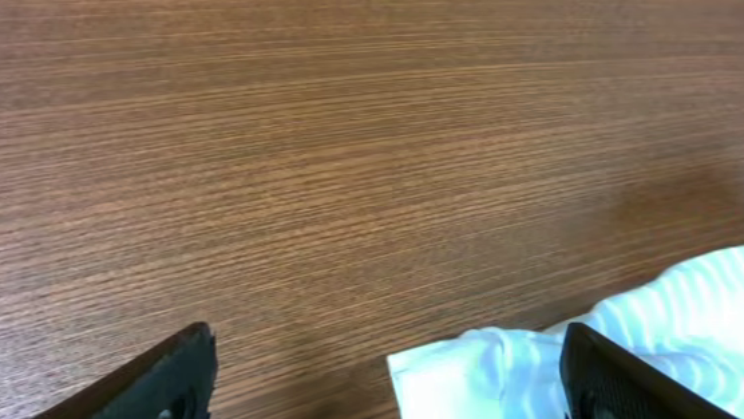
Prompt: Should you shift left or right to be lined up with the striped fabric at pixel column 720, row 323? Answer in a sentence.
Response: Relative to my fingers, the striped fabric is on my right.

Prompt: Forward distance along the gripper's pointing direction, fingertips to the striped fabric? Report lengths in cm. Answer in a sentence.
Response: The striped fabric lies ahead of the gripper tips, along the gripper axis, by 6.3 centimeters.

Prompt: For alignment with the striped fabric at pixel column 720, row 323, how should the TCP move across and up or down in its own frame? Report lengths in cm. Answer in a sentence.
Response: The gripper should go 13.4 centimeters to the right and 5.3 centimeters down.

